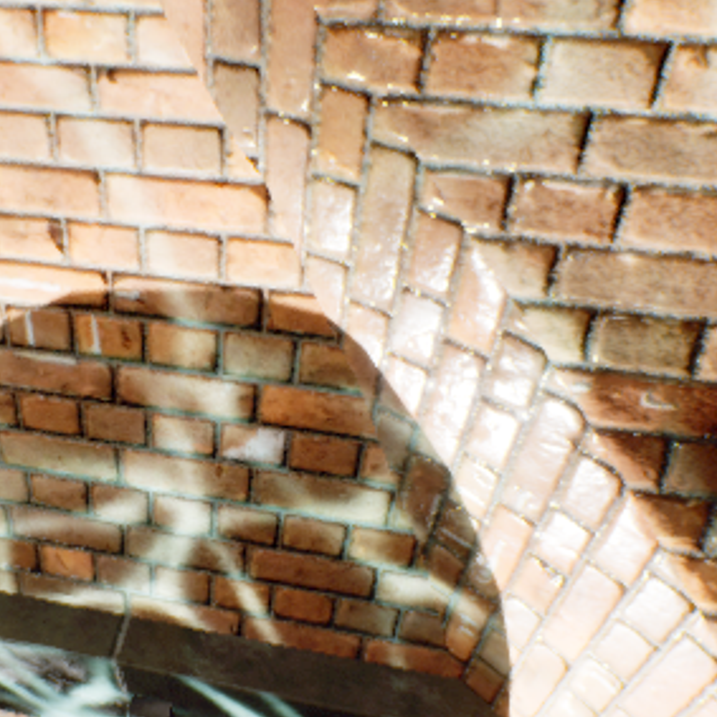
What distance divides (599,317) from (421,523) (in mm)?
657

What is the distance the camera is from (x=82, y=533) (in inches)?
76.1

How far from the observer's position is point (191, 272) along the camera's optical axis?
5.07 feet

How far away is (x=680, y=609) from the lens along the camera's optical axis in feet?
4.81

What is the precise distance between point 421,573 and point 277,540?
13.4 inches

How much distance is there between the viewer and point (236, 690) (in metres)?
1.99

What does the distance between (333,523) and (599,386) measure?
2.34 feet

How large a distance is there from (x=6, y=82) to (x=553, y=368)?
1034 mm

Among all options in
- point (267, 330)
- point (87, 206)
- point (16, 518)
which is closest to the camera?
point (87, 206)

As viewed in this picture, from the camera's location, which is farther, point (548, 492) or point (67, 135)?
point (548, 492)

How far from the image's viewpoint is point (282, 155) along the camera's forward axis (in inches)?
55.0

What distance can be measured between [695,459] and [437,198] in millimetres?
581

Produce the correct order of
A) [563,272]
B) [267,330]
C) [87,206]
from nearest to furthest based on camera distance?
[563,272] → [87,206] → [267,330]

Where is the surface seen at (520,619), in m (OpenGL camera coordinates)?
(0.33, -0.56, -1.79)

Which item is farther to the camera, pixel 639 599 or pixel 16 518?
pixel 16 518

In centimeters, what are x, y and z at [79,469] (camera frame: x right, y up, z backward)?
(-67, -27, -183)

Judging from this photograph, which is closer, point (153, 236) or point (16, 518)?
point (153, 236)

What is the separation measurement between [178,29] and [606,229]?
0.72m

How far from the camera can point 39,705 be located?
2.27 meters

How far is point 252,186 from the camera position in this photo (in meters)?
1.45

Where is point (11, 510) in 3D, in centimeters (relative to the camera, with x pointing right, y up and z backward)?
(-89, -39, -191)

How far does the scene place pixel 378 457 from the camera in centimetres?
175

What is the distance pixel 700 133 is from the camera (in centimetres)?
128
